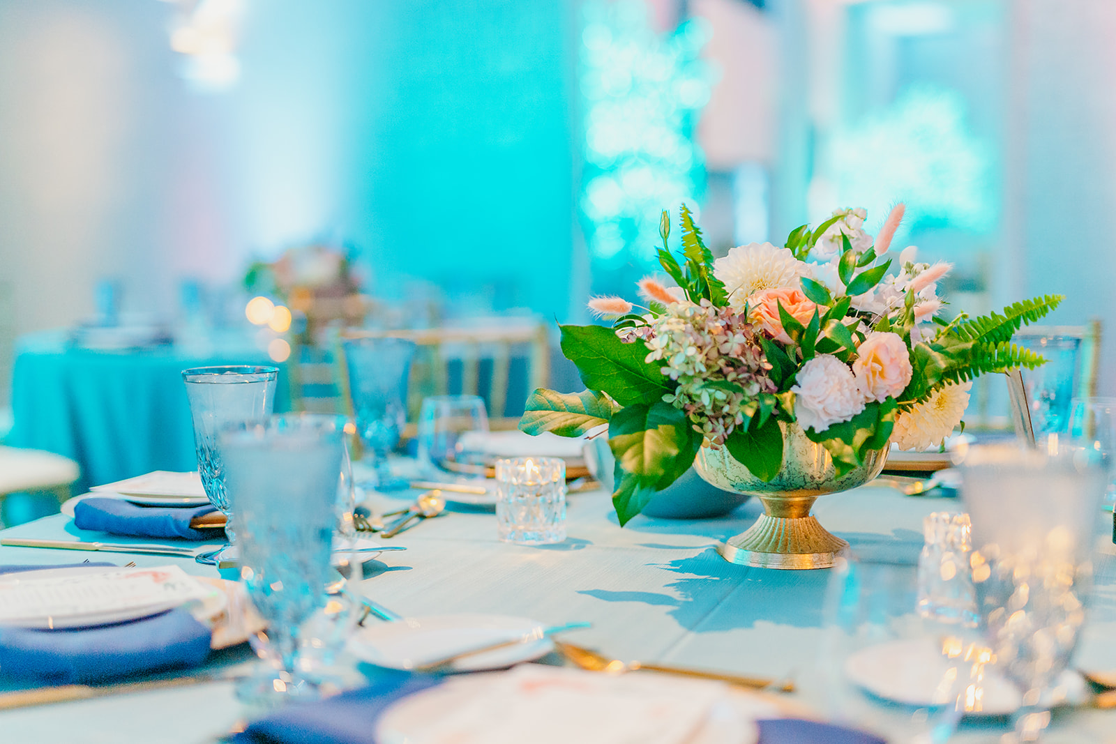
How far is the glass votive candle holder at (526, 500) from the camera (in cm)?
103.3
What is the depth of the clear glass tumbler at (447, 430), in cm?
136.0
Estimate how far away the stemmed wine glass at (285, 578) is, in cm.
58.7
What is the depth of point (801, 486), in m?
0.91
